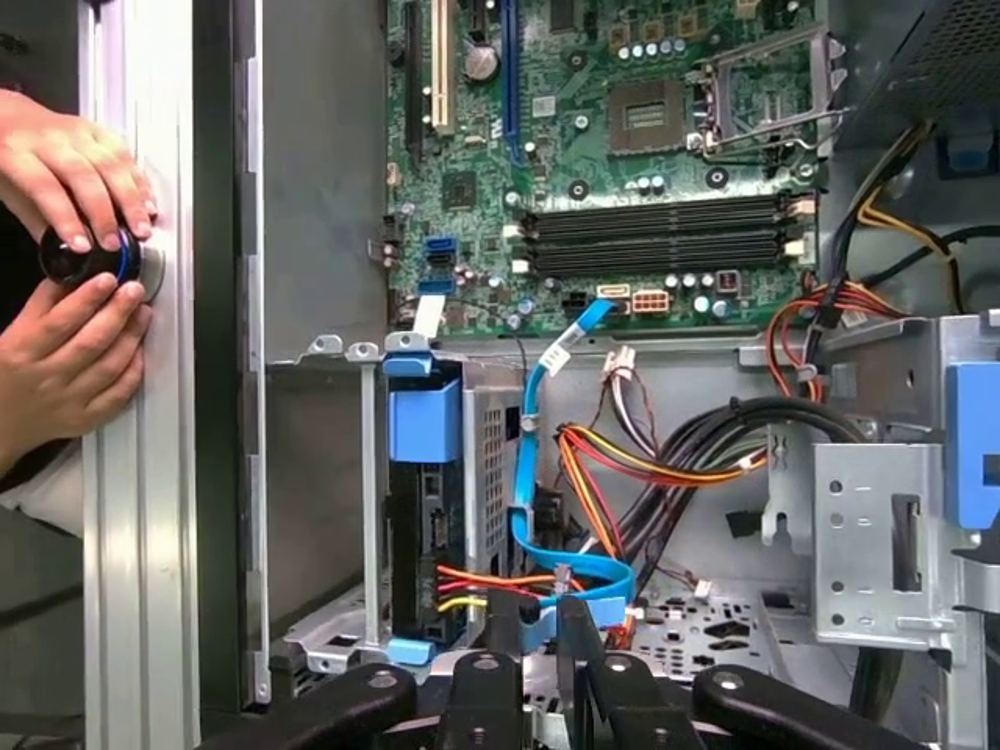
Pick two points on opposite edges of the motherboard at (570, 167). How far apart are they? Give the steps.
Real span ≈ 24.2 cm
Edge pixels: (388, 167), (821, 167)
Apparent span = 821 - 388 = 433 px
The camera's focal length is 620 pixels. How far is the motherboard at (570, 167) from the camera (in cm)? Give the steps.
Depth = focal length · real span / apparent span = 620 · 24.2 / 433 = 34.7 cm
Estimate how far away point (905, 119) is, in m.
0.29
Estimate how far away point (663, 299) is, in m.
0.33
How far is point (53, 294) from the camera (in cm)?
43.2
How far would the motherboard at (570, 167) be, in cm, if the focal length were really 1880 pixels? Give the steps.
Depth = focal length · real span / apparent span = 1880 · 24.2 / 433 = 105.1 cm
